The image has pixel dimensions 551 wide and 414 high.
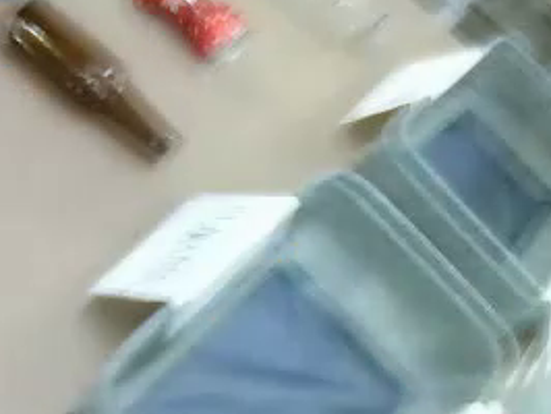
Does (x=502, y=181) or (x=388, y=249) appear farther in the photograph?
(x=502, y=181)

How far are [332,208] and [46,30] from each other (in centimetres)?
34.2

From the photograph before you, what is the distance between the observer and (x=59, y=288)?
58.4 cm

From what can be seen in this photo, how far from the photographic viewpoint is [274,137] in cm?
79.9

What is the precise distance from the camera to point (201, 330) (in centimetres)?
60.6

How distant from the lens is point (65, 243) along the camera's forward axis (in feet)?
2.020

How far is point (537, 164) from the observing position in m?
0.890

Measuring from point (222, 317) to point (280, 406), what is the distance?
0.300ft

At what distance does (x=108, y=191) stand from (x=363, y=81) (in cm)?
40.2

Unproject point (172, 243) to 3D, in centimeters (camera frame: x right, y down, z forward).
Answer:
(-8.4, 2.9, 61.2)

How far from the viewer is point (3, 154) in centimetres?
65.2

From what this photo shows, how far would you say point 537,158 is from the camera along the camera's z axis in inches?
35.06

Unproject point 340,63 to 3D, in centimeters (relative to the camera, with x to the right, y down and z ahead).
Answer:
(8.3, -18.5, 94.4)

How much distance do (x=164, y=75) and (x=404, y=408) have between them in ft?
1.425

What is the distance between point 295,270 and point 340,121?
250 millimetres

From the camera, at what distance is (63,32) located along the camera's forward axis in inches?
28.63

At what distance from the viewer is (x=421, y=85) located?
864 mm

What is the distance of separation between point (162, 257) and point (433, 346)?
0.853 feet

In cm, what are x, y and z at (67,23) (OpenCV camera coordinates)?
(-21.0, -19.3, 73.7)
